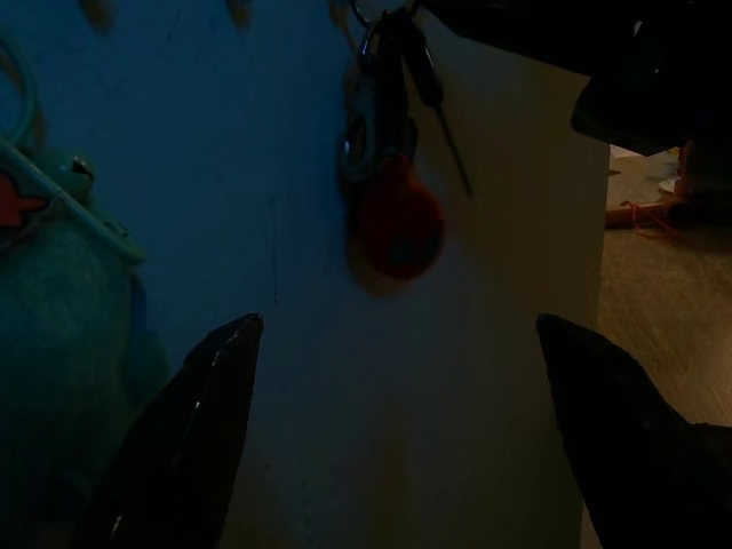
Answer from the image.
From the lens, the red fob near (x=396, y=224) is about 19.0 cm away.
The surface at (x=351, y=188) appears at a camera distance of 19.4 cm.
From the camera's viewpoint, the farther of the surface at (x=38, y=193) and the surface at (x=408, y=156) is the surface at (x=408, y=156).
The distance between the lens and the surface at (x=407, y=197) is 18.5 cm.
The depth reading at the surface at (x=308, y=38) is 16.9 cm.
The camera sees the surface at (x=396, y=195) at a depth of 18.4 cm.
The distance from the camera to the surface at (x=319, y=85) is 17.6 cm.
